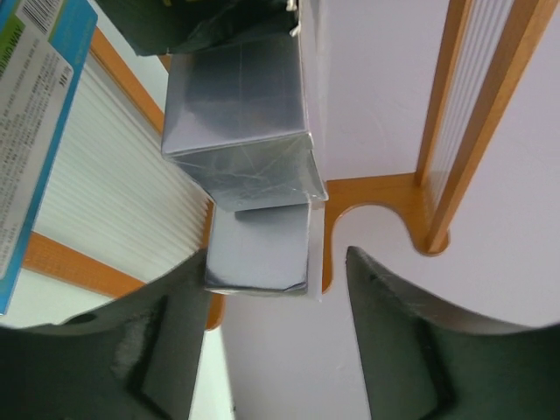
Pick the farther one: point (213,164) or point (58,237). point (58,237)
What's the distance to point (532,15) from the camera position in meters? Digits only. 0.139
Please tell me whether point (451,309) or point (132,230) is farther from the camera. point (132,230)
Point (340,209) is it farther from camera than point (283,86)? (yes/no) Yes.
